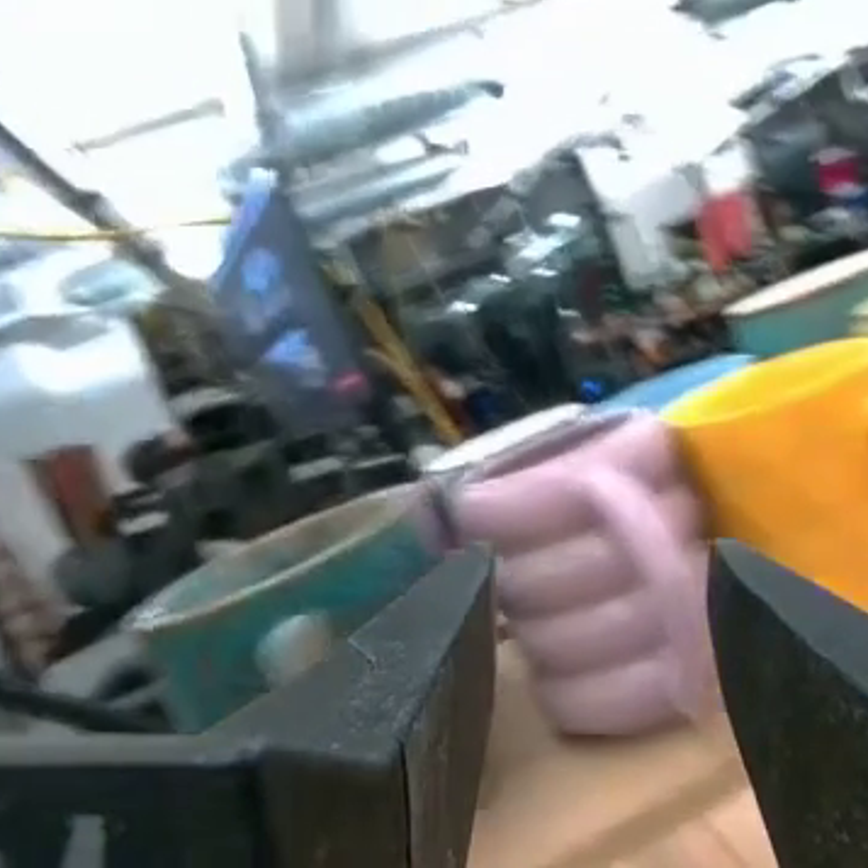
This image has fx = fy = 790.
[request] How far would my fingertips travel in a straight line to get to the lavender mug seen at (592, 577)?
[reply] 6.3 in
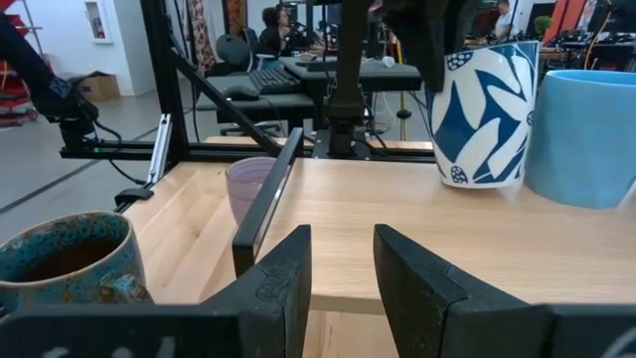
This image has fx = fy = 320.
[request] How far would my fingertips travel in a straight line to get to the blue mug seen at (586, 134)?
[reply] 9.6 in
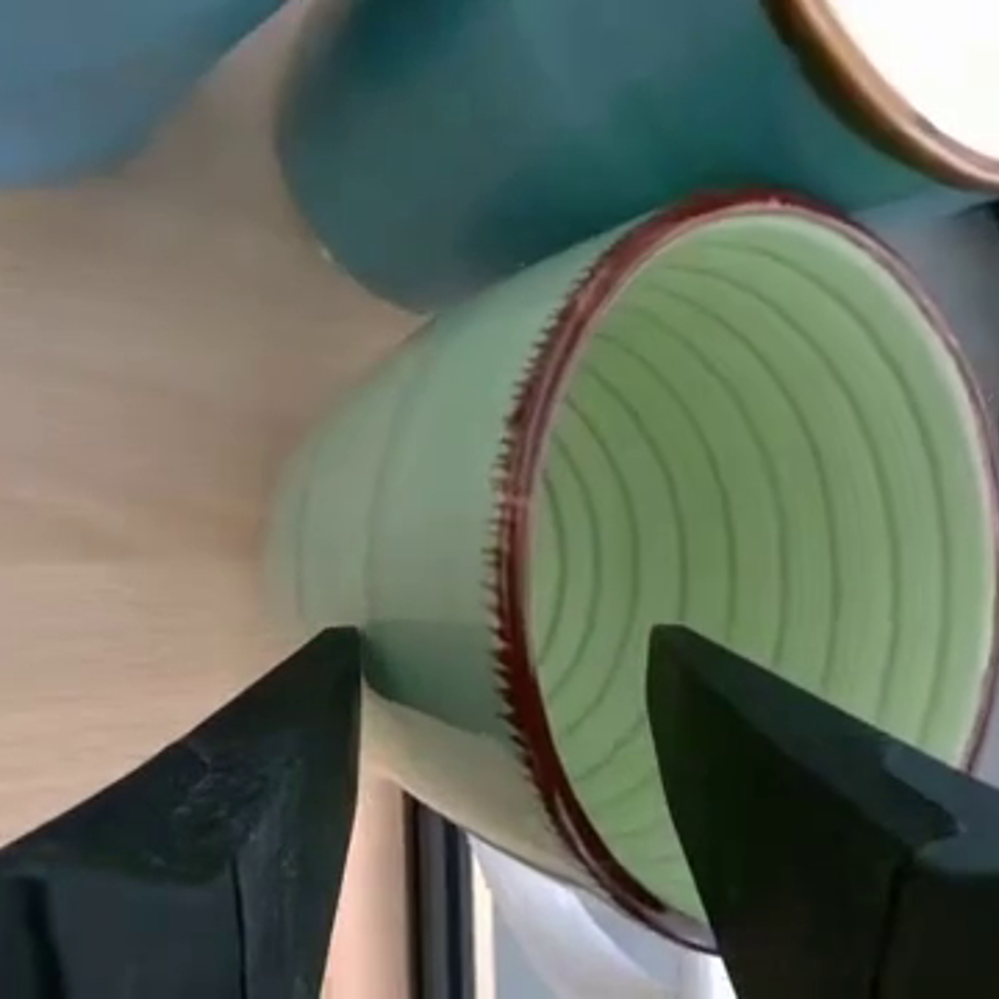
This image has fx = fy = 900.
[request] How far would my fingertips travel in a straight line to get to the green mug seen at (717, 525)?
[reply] 2.1 in
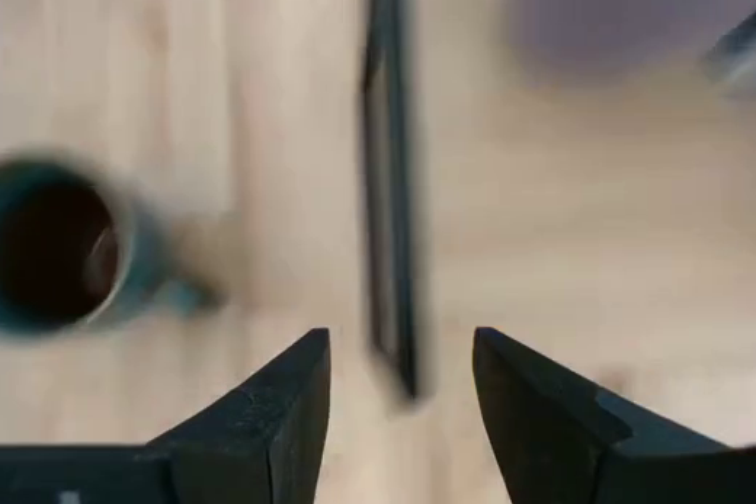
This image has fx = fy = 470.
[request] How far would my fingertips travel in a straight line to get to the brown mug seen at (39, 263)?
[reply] 10.4 in
